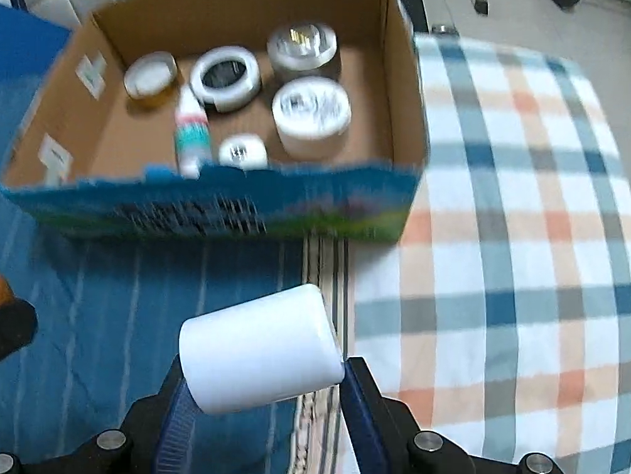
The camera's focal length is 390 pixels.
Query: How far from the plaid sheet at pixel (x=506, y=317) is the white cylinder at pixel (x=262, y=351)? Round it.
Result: 25 centimetres.
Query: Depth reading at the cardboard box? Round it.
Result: 38 centimetres.
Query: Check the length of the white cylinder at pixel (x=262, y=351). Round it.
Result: 4 centimetres.
